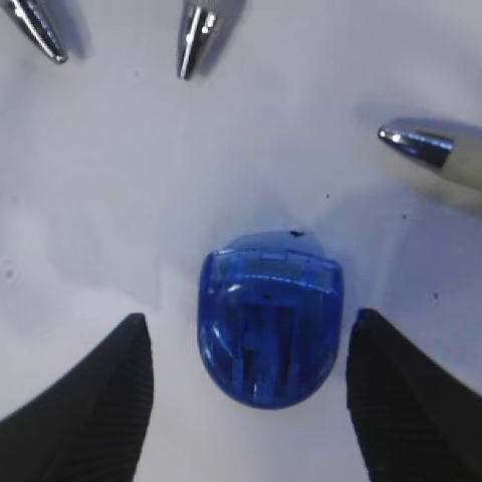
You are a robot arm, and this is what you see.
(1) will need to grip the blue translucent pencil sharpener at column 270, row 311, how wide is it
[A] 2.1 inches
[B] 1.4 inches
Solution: [B]
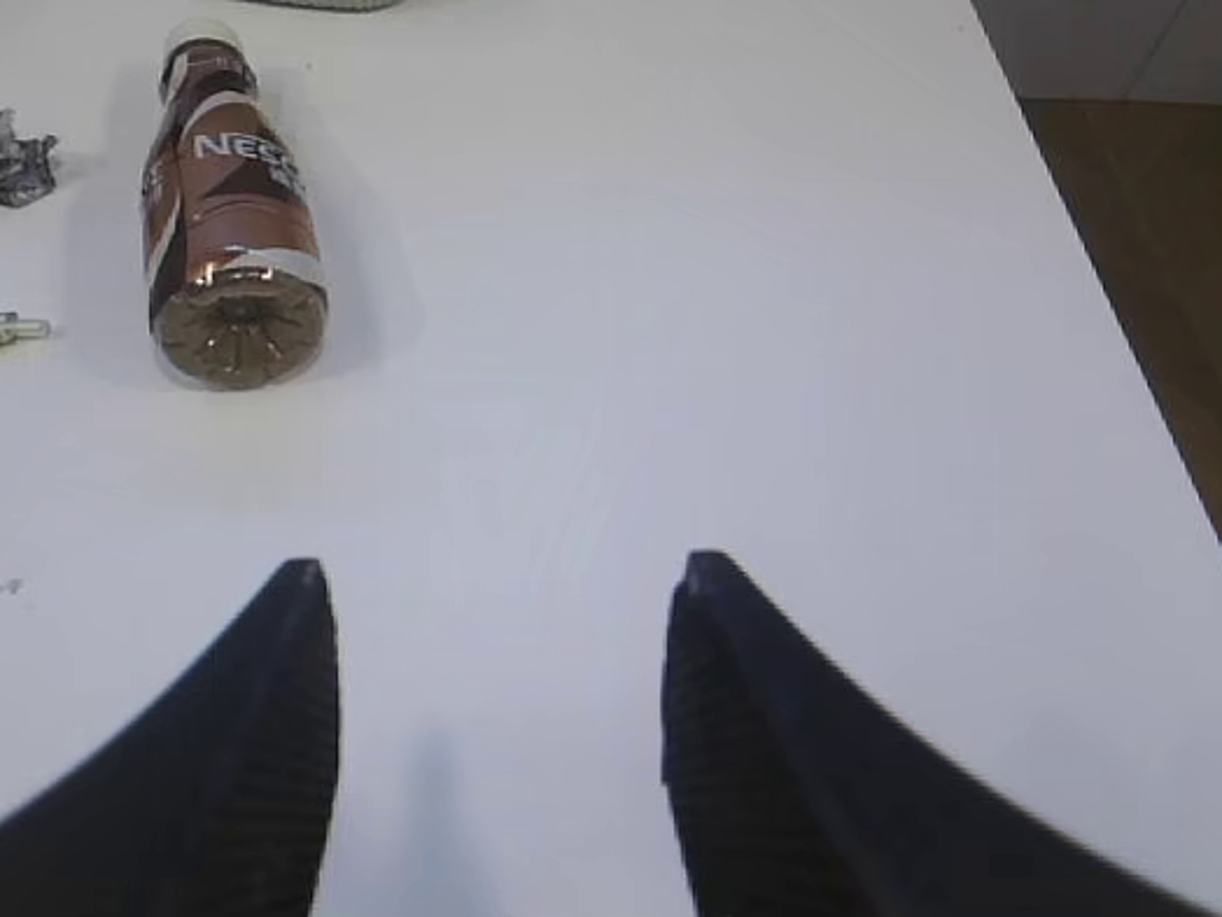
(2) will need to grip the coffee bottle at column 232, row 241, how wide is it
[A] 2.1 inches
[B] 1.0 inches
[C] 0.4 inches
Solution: [A]
